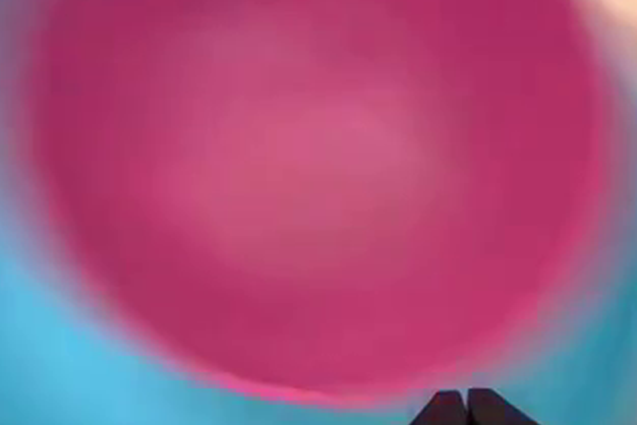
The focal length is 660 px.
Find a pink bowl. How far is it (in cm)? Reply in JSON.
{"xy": [314, 118], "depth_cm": 22.3}
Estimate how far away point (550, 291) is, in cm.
16.7
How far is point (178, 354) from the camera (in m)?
0.146
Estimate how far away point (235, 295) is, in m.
0.199
